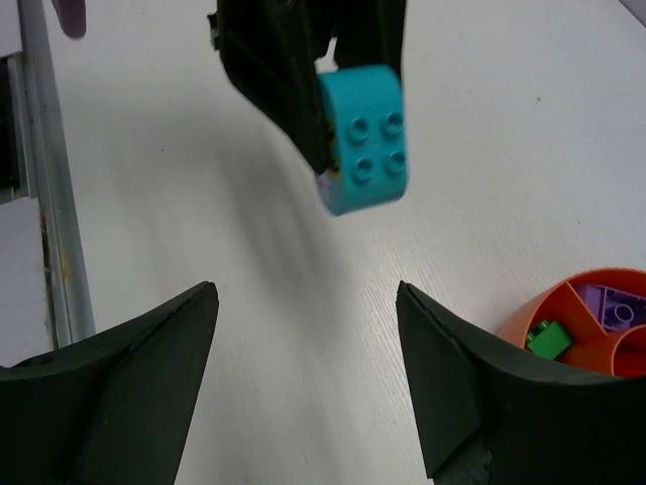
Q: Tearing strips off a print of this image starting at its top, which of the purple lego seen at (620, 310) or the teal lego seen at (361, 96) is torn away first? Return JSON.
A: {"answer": "the teal lego"}
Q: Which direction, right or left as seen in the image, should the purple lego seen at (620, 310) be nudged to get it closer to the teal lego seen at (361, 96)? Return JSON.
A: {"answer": "left"}
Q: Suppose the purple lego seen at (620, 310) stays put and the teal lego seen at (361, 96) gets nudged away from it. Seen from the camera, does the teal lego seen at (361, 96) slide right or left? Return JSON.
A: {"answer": "left"}
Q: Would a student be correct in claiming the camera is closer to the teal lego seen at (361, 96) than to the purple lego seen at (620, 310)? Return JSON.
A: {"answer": "yes"}
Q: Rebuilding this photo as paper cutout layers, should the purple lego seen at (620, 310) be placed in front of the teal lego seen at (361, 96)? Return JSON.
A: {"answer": "no"}
